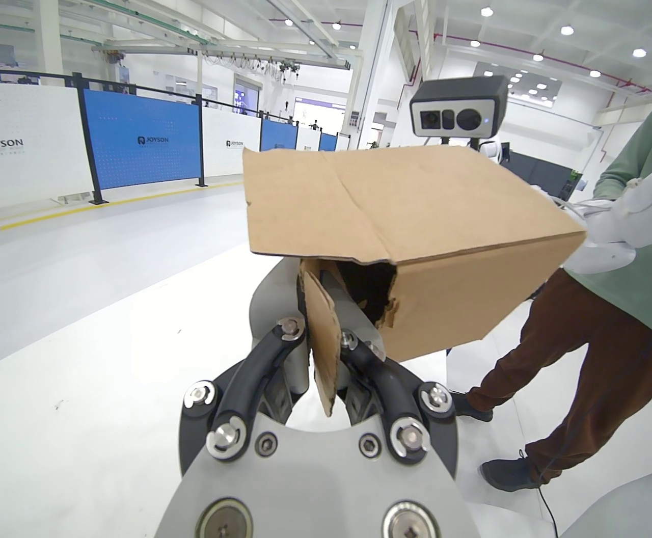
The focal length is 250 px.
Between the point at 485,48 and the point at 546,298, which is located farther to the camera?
the point at 485,48

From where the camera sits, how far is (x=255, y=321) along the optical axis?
10.6 centimetres

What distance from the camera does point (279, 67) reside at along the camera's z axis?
5.535 metres

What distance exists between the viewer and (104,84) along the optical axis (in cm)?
207.9

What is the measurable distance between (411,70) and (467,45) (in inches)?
51.24

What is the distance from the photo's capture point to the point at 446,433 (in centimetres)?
6.5

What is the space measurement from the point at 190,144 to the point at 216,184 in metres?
0.685

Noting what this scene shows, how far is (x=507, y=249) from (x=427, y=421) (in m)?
0.072

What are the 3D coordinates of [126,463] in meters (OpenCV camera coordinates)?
(-0.206, 0.205, 0.244)

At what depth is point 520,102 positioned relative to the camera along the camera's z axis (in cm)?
488.6

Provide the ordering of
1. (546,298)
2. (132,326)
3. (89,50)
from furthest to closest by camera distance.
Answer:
1. (89,50)
2. (546,298)
3. (132,326)

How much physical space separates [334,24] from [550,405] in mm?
7170

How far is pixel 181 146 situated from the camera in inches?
113.10

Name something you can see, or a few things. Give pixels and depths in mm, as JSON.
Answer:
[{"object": "carton", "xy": [417, 229], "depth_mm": 91}]

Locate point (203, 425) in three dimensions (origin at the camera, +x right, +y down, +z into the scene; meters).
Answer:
(-0.032, 0.043, 0.067)

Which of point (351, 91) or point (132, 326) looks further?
point (351, 91)

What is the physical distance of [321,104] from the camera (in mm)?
5814

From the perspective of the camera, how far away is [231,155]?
3.607 m
